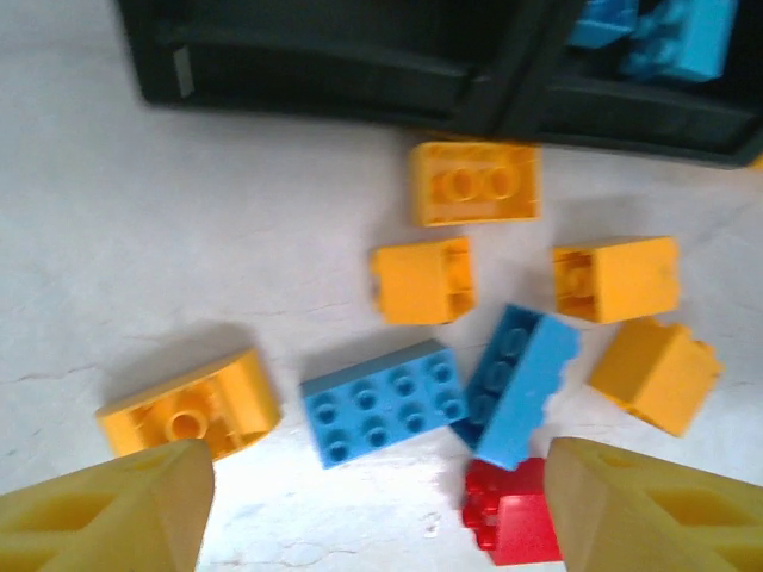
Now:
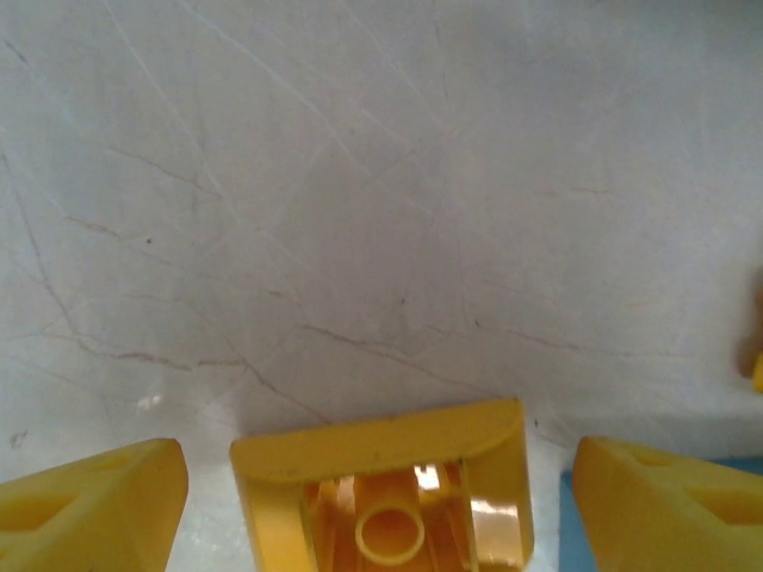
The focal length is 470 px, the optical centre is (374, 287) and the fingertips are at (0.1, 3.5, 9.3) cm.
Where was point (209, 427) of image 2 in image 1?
[83, 407]
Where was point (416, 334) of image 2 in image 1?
[192, 325]
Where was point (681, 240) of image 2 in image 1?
[321, 243]
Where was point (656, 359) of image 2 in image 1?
[329, 308]
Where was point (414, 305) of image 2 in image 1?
[186, 310]
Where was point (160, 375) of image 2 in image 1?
[46, 386]
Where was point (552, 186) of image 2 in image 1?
[241, 232]
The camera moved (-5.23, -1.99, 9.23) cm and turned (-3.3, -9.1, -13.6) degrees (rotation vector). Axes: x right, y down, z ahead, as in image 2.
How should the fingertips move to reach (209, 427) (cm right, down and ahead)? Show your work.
Match in image 1: (83, 407)
Lens distortion: small
Corrected for the turn = (83, 407) rotated by (3.3, 9.1, 13.6) degrees = (165, 314)
Parallax in y = 314 − 427 = -113 px
Pixels from centre = 314 − 287 = 27 px
Depth = (focal length × move down − pixels from centre × move ahead) ÷ parallax = (470 × (-1.99) − 27 × 9.23) ÷ (-113) = (-935.3 − 249.21) ÷ (-113) = -1184.51 ÷ (-113) = 10.5 cm
Right of the camera = (x − centre x) × depth ÷ focal length = (209 − 374) × 10.5 ÷ 470 = -3.7 cm
Down from the camera = (y − centre y) × depth ÷ focal length = (427 − 287) × 10.5 ÷ 470 = 3.1 cm
Offset = (right, down, depth) − fingertips = (-3.7, 3.1, 10.5) − (0.1, 3.5, 9.3) = (-3.8, -0.4, 1.2) cm
Would the fingertips close on that exact spot? maybe
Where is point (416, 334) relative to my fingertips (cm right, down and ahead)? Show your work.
Match in image 1: (192, 325)
Lens distortion: small
Corrected for the turn = (192, 325) rotated by (3.3, 9.1, 13.6) degrees = (273, 264)
Parallax in x = 273 − 416 = -143 px
Pixels from centre = 273 − 374 = -101 px
Depth = (focal length × move right − pixels from centre × move ahead) ÷ parallax = (470 × (-5.23) − (-101) × 9.23) ÷ (-143) = (-2458.1 − (-932.23)) ÷ (-143) = -1525.87 ÷ (-143) = 10.7 cm
Right of the camera = (x − centre x) × depth ÷ focal length = (416 − 374) × 10.7 ÷ 470 = 1.0 cm
Down from the camera = (y − centre y) × depth ÷ focal length = (334 − 287) × 10.7 ÷ 470 = 1.1 cm
Offset = (right, down, depth) − fingertips = (1.0, 1.1, 10.7) − (0.1, 3.5, 9.3) = (0.9, -2.4, 1.4) cm
Would the fingertips close on that exact spot? no
